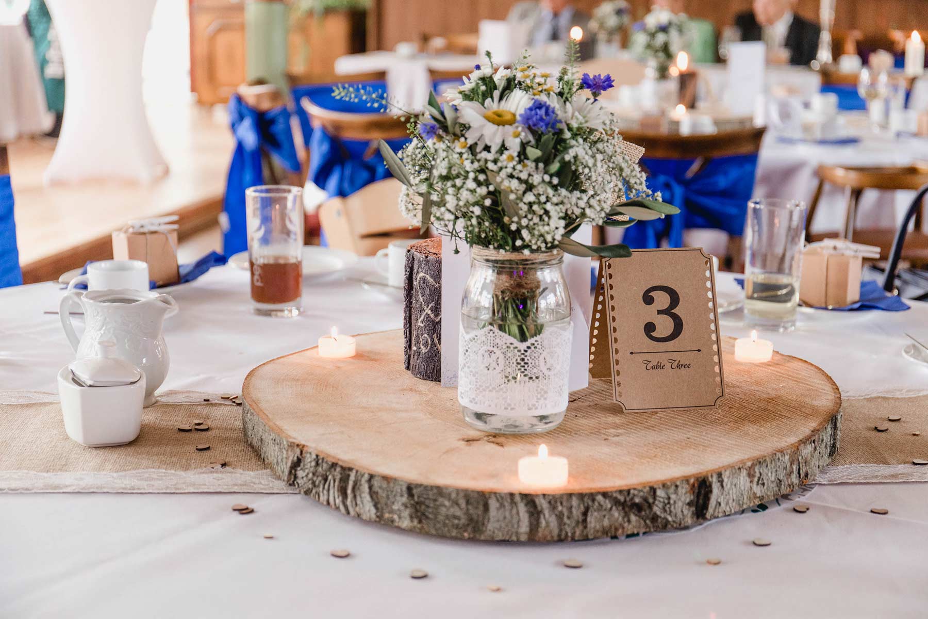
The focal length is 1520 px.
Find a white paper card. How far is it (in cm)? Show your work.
Pixel: (457, 291)
Opposite edges: (442, 302), (590, 313)
Apparent span = √((590 - 442)² + (313 - 302)²) = 148 px
Real span ≈ 13.8 cm
Depth = focal length × real span / apparent span = 1520 × 13.8 / 148 = 141.7 cm
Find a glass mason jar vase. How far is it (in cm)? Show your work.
Pixel: (513, 341)
Opposite edges: (511, 433), (517, 254)
Apparent span = √((517 - 511)² + (433 - 254)²) = 179 px
Real span ≈ 15.0 cm
Depth = focal length × real span / apparent span = 1520 × 15.0 / 179 = 127.4 cm
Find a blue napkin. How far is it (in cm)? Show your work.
Pixel: (867, 298)
Opposite edges: (735, 281), (908, 305)
Apparent span = √((908 - 735)² + (305 - 281)²) = 175 px
Real span ≈ 21.5 cm
Depth = focal length × real span / apparent span = 1520 × 21.5 / 175 = 186.7 cm
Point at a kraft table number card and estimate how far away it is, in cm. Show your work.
Pixel: (658, 329)
Opposite edges: (647, 249), (667, 407)
Apparent span = √((667 - 647)² + (407 - 249)²) = 159 px
Real span ≈ 14.5 cm
Depth = focal length × real span / apparent span = 1520 × 14.5 / 159 = 138.6 cm
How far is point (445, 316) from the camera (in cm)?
140.3
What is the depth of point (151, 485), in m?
1.269
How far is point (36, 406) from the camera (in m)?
1.460
